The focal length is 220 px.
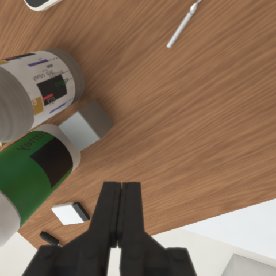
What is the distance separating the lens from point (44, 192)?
18.7 cm

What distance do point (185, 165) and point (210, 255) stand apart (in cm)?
118.4

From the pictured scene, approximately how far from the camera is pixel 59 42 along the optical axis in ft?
0.59

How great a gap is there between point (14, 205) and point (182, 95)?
0.485 ft

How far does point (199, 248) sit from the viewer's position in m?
1.17

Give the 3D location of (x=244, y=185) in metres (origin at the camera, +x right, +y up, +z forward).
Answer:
(0.092, -0.041, 0.189)

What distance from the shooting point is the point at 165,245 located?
49.14 inches

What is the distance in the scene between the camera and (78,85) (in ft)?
0.60

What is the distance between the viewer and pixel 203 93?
0.16 m

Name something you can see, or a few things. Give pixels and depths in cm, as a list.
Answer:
- plug [71, 213]: 28.0 cm
- block [87, 125]: 17.6 cm
- bottle [14, 95]: 12.7 cm

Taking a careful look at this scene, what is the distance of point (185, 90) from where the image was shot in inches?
6.53

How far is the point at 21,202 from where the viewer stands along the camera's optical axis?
0.17 meters

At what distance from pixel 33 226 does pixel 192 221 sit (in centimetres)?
25.1

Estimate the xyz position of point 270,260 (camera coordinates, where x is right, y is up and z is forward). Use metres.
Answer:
(0.635, -0.587, 1.048)
